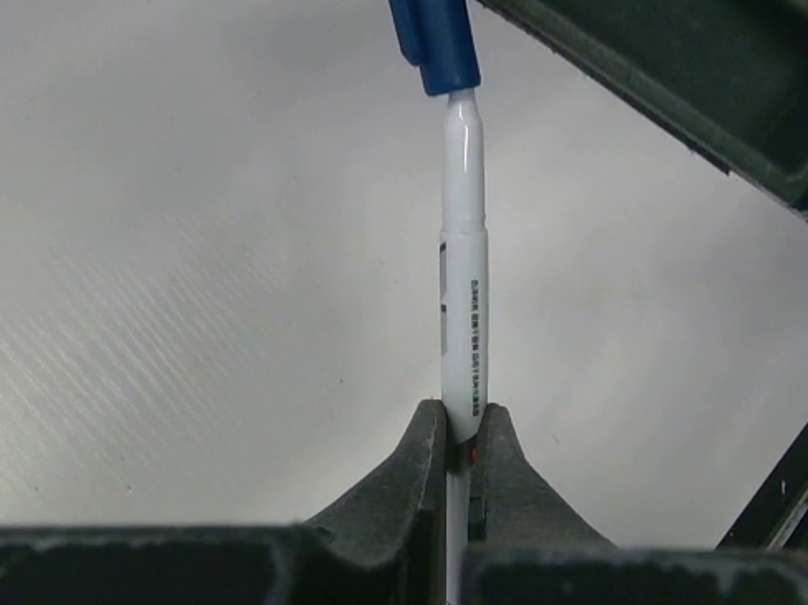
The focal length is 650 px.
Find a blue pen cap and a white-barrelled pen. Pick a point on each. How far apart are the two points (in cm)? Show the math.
Blue pen cap: at (428, 17), depth ≈ 11.4 cm
White-barrelled pen: at (463, 257), depth ≈ 12.5 cm
Offset across the image ≈ 4.1 cm
Depth offset = 12.5 - 11.4 = 1.1 cm
Straight-line distance = √(offset across the image² + depth offset²) = √(4.1² + 1.1²) = 4.2 cm
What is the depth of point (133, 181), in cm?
24.8
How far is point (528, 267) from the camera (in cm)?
30.5
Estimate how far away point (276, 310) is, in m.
0.26
